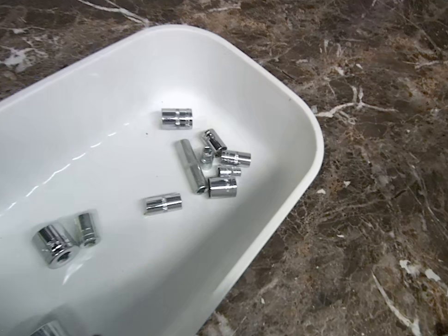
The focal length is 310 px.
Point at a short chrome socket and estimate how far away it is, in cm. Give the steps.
Position in the image: (162, 203)
Endpoints: (145, 206), (181, 200)
Span in pixels = √((181 - 145)² + (206 - 200)²) = 36 px
Real span ≈ 2.5 cm
Depth = focal length · real span / span in pixels = 310 · 2.5 / 36 = 21.5 cm
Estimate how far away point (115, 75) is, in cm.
22.9
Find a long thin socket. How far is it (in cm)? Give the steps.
Position in the image: (199, 184)
Endpoints: (186, 139), (202, 193)
Span in pixels = √((202 - 186)² + (193 - 139)²) = 56 px
Real span ≈ 4.7 cm
Depth = focal length · real span / span in pixels = 310 · 4.7 / 56 = 26.0 cm
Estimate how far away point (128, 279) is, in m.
0.208
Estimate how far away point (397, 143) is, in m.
0.327
